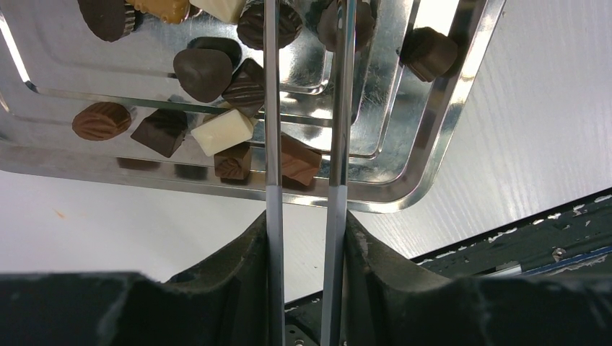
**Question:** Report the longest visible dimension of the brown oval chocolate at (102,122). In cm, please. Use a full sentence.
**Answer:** The actual length of the brown oval chocolate at (102,122) is close to 3.6 centimeters.

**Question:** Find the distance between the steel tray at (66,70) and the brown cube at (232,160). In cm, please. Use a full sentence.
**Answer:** The estimated distance from the brown cube at (232,160) to the steel tray at (66,70) is 12.0 centimeters.

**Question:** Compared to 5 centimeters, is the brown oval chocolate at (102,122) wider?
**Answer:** no

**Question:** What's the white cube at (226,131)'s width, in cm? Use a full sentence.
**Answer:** The breadth of the white cube at (226,131) is about 2.1 centimeters.

